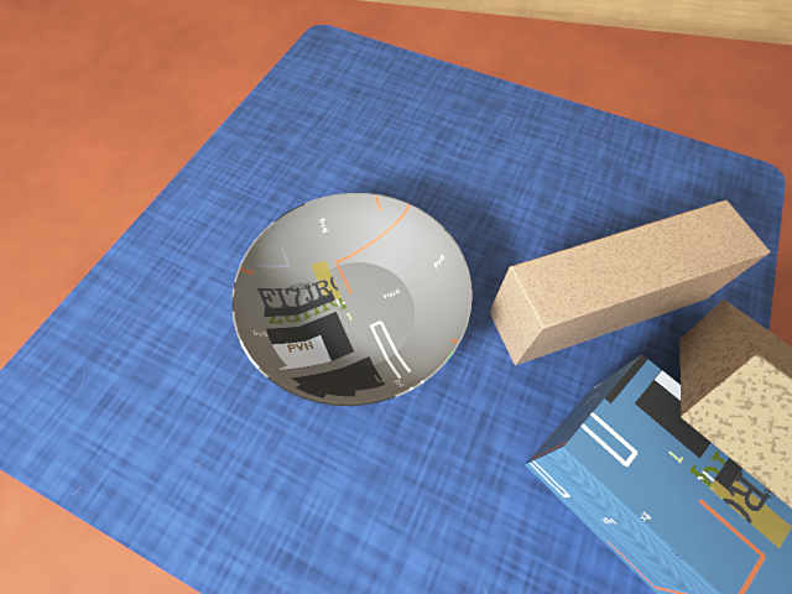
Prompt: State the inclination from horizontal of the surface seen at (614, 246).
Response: About 0°

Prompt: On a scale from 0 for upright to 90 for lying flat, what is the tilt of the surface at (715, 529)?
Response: About 90°

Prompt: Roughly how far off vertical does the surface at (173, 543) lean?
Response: About 90°

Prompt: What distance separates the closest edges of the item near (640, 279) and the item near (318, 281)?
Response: About 2 centimeters

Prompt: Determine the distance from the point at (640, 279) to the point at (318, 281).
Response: About 19 centimeters

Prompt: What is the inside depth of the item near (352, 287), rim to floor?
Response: About 3 centimeters

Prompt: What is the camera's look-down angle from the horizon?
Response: About 63°

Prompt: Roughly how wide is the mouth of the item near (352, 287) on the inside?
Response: About 13 centimeters

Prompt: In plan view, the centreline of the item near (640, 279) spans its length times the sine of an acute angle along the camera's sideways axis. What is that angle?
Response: About 70°

